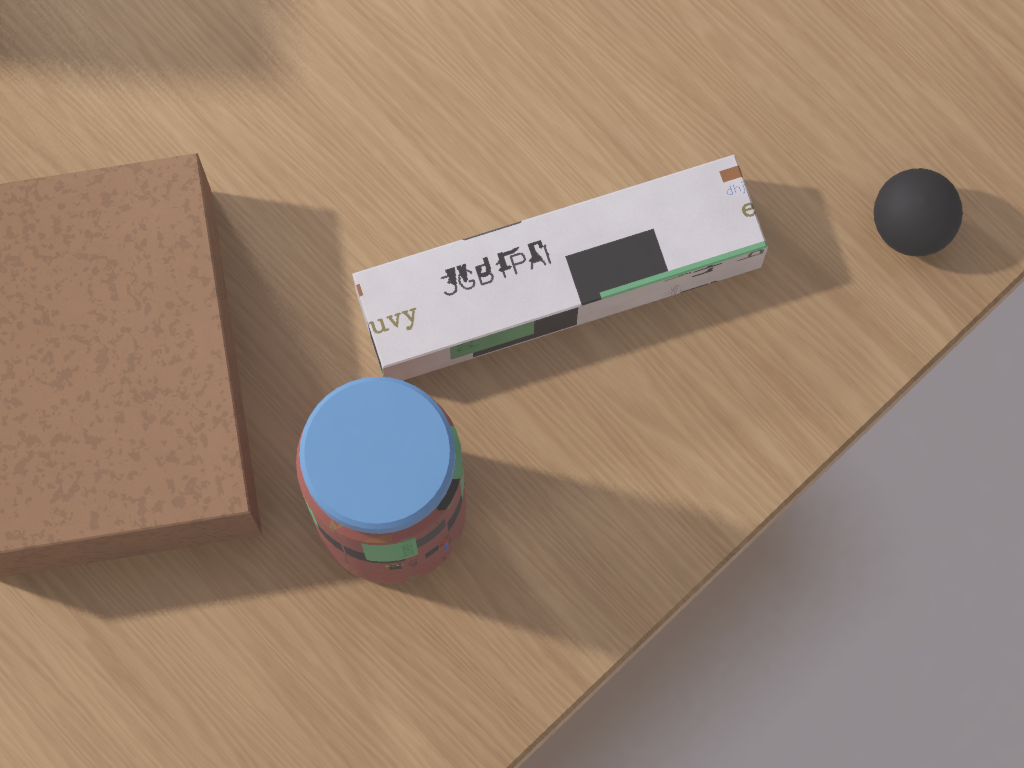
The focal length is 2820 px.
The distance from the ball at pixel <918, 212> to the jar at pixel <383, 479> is 0.29 meters.
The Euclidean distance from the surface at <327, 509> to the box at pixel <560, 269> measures 0.19 meters.
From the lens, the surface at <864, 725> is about 1.94 meters away.
